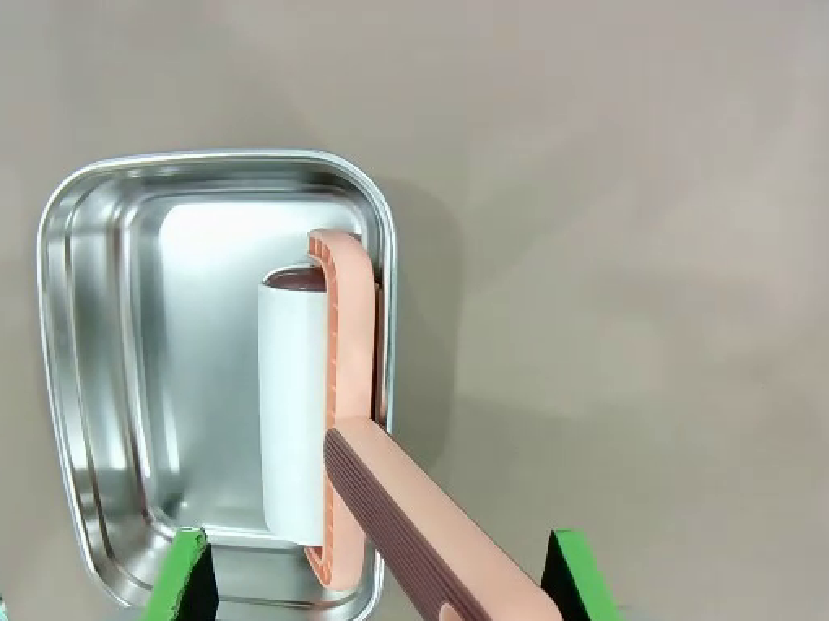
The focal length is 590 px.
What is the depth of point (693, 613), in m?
0.295
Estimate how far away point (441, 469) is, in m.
0.267
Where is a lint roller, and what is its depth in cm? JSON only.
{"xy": [491, 616], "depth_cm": 10.1}
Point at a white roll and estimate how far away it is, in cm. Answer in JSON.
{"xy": [293, 298], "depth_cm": 19.7}
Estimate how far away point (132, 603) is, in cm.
22.8
